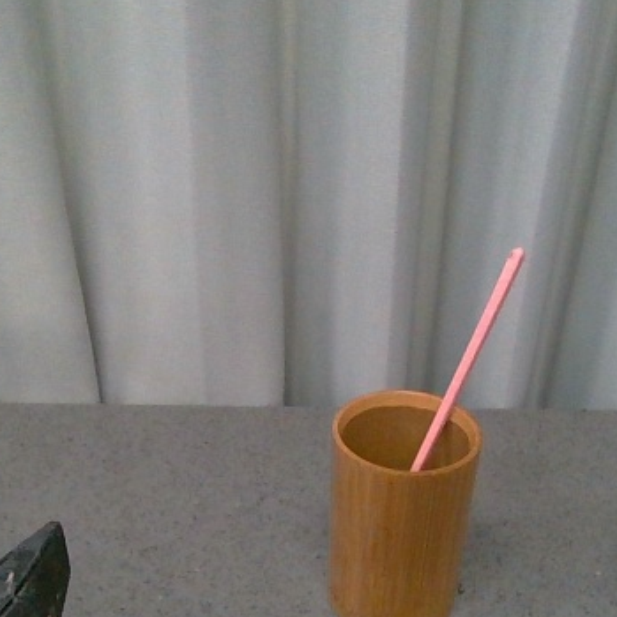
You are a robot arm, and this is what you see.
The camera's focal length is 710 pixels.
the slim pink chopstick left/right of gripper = Right
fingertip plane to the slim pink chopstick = 11.5 inches
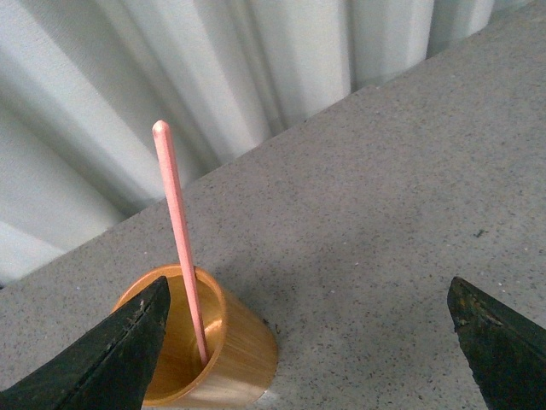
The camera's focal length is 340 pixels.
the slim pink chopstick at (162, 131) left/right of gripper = Left
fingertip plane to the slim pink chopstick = 3.4 inches
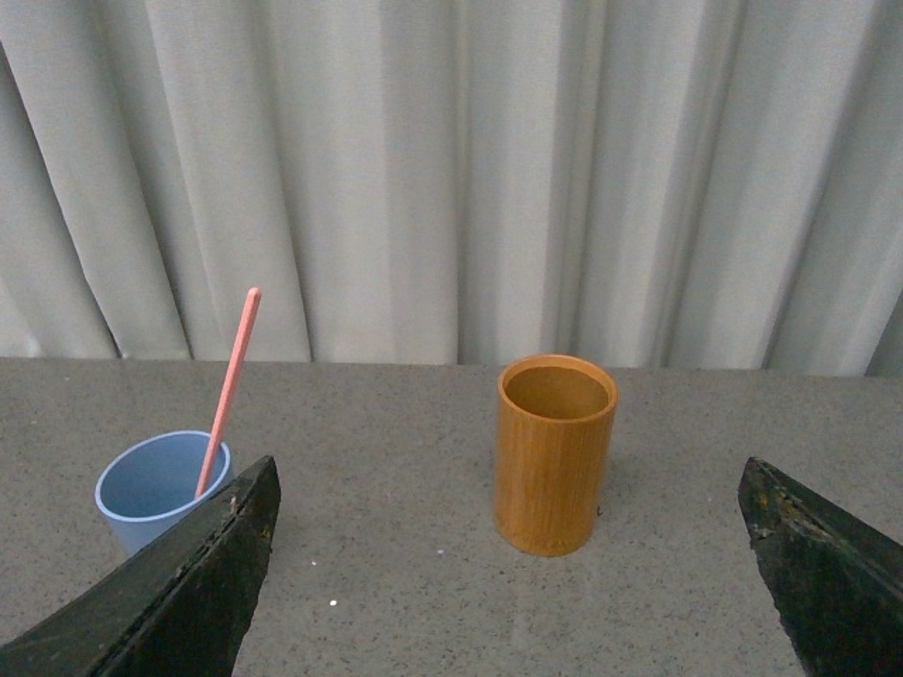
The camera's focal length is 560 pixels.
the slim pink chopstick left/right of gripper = Left
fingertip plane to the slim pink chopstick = 7.9 inches
